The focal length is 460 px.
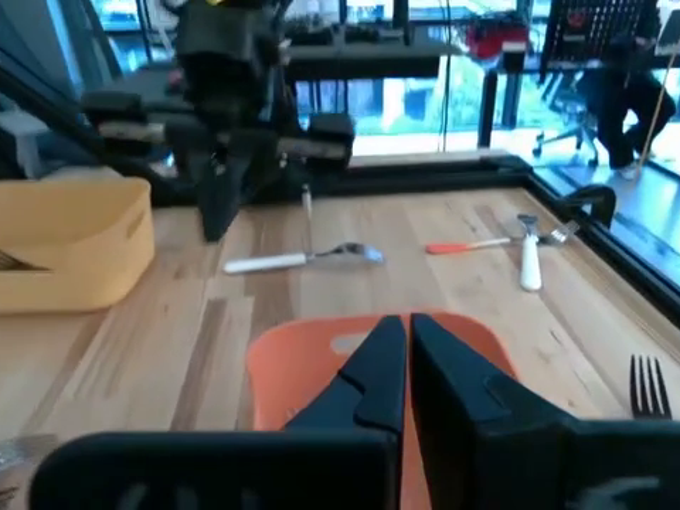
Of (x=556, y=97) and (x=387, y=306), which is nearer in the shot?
(x=387, y=306)

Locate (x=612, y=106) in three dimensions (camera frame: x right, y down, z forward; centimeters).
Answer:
(174.5, -94.8, 284.8)

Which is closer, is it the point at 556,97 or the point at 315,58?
the point at 315,58

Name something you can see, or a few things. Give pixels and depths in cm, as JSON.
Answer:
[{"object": "white-handled fork", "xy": [303, 258], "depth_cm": 48.7}]

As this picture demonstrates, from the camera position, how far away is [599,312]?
15.73 inches

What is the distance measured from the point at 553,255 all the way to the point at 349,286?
0.743ft

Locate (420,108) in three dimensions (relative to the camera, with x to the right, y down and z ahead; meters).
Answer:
(0.588, -1.073, 3.344)

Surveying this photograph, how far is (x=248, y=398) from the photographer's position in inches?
13.10

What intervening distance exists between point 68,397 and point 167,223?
28.9 cm

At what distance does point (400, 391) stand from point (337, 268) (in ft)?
1.36

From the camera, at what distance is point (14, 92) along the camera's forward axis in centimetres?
54.1

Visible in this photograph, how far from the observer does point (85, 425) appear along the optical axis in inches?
12.55

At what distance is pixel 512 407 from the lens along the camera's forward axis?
0.203ft

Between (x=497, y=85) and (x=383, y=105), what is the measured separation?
102.0 cm

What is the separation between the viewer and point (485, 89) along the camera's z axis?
2579 millimetres

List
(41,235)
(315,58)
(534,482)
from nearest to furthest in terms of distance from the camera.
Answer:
(534,482), (41,235), (315,58)

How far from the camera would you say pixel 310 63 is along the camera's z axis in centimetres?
92.0

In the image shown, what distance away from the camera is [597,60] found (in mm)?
2084
